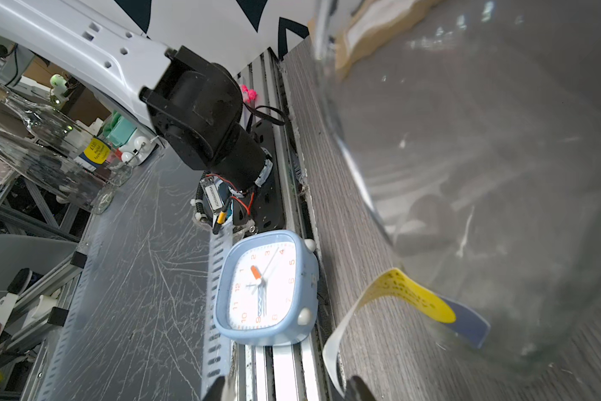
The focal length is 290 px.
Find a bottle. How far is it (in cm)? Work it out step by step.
Position in the image: (51, 126)
Endpoints: (45, 144), (65, 115)
Apparent size = √((65 - 45)² + (144 - 115)²) = 35 px
Actual size ≈ 7.1 cm
Depth = focal length × actual size / apparent size = 290 × 7.1 / 35 = 58.8 cm
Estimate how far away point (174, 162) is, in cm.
56.7
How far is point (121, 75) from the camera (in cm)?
25.8
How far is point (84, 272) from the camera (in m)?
0.581
